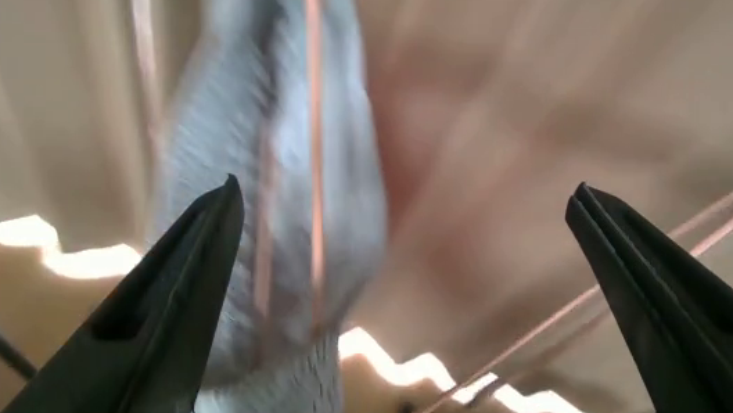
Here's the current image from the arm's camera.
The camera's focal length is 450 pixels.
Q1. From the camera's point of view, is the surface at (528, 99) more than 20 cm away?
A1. Yes.

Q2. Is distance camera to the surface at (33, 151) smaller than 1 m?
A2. Yes.

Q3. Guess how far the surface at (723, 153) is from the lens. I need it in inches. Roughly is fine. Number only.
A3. 22

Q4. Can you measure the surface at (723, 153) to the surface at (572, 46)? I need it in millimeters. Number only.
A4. 272

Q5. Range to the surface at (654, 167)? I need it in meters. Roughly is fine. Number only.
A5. 0.59

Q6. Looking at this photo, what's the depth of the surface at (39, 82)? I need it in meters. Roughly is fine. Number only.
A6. 0.59

